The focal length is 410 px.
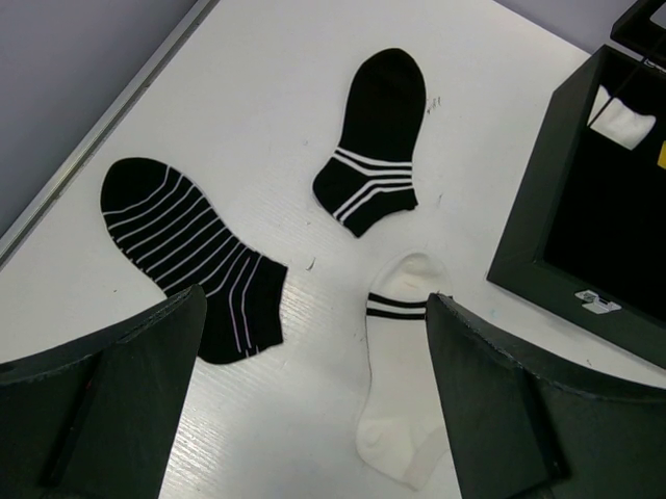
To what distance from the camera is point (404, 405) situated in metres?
0.344

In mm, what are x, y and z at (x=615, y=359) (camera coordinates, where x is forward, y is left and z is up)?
(385, -272, -102)

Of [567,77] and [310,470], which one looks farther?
[567,77]

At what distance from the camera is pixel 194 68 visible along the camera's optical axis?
15.80 inches

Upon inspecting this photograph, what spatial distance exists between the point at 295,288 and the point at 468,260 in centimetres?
16.8

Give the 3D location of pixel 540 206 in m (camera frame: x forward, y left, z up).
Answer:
(0.350, -0.181, 0.040)

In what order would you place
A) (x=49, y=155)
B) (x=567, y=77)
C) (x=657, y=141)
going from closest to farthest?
(x=49, y=155) → (x=657, y=141) → (x=567, y=77)

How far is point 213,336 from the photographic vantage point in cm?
33.7

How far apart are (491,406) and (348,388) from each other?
269 mm

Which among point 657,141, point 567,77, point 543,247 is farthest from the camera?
point 567,77

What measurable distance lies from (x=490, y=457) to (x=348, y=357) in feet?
0.874

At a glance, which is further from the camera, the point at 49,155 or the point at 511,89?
the point at 511,89

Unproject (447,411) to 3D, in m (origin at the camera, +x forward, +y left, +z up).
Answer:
(0.122, -0.035, -0.048)

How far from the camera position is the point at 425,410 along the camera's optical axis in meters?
0.346

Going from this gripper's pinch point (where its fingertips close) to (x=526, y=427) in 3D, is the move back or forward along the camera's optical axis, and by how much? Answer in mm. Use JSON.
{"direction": "back", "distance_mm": 75}

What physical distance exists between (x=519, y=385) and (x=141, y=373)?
8.6cm

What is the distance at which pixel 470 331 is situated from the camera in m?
0.105

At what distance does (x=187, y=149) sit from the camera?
0.379 m

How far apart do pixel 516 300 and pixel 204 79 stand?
1.221ft

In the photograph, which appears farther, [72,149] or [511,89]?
[511,89]

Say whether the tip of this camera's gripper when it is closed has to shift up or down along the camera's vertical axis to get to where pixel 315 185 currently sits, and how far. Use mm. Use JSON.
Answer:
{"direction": "up", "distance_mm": 81}

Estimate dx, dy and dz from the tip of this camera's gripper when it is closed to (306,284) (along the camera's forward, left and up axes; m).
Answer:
(0.213, 0.016, -0.011)

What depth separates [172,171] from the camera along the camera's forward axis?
0.359m

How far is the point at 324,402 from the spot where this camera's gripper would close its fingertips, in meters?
0.219

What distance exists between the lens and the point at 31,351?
0.320 meters

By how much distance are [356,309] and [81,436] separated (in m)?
0.295

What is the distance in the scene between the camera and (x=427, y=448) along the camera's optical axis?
337mm
